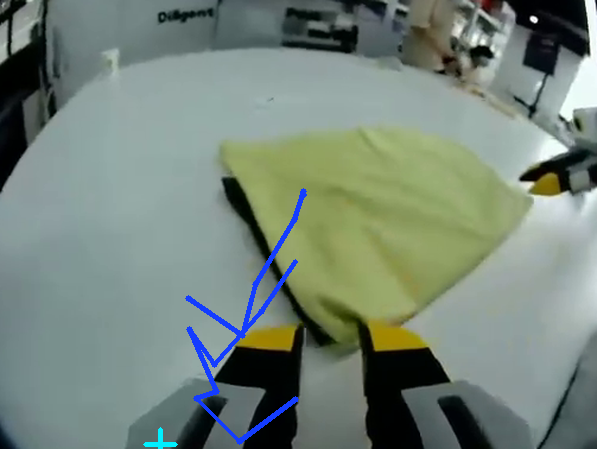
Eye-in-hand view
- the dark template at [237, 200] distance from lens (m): 0.204
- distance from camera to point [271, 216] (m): 0.190
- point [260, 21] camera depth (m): 1.405
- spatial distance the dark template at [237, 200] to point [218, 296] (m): 0.083
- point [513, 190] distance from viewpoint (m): 0.293
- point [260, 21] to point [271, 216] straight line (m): 1.930
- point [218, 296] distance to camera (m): 0.153
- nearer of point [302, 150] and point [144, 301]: point [144, 301]
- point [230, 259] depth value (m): 0.173
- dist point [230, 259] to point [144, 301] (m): 0.071
